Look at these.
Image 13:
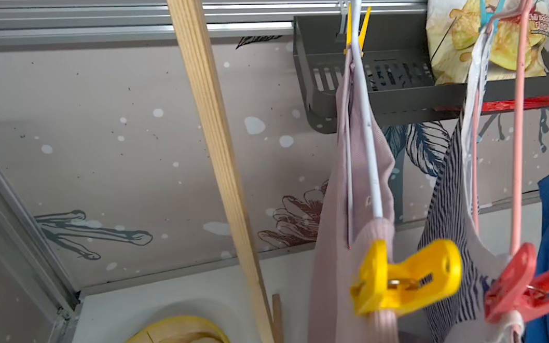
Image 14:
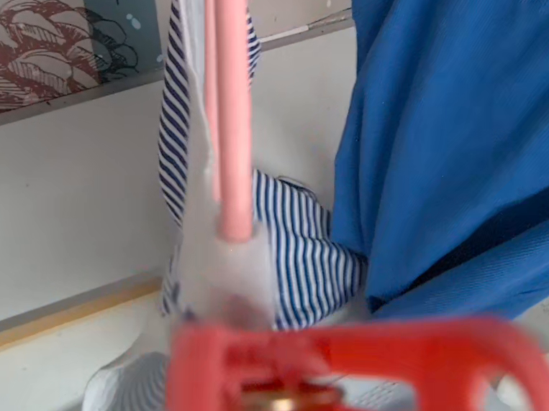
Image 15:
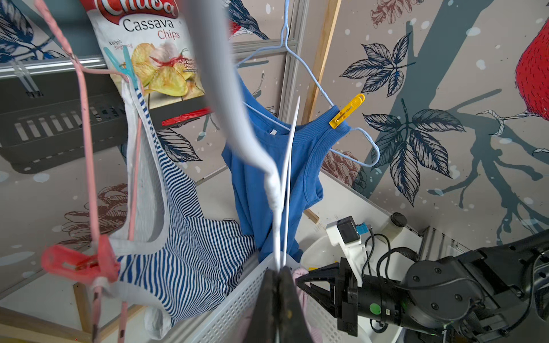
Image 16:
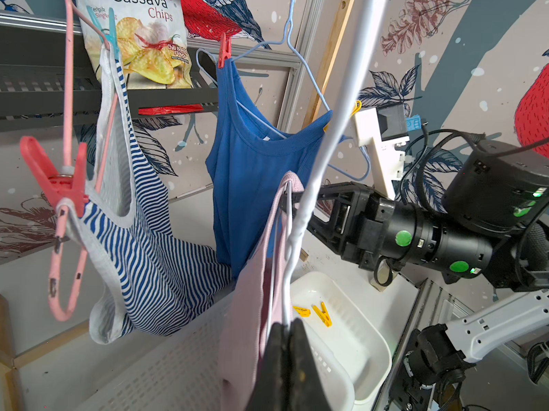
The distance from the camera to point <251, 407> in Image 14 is 70 millimetres.
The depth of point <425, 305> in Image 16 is 683 millimetres.
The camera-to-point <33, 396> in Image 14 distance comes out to 418 millimetres.
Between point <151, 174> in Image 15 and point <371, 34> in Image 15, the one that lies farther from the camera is point <371, 34> in Image 15.
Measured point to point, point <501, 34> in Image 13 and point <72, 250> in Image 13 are 713 millimetres apart.
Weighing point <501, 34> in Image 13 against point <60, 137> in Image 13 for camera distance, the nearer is point <501, 34> in Image 13.
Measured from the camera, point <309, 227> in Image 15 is 650 millimetres away.
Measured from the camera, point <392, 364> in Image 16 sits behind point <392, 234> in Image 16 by 317 millimetres.
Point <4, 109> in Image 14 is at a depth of 556 millimetres.
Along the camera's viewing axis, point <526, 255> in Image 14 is 327 millimetres out.
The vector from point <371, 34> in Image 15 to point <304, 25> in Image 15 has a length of 252 millimetres.
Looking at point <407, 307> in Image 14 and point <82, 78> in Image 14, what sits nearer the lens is point <407, 307> in Image 14.
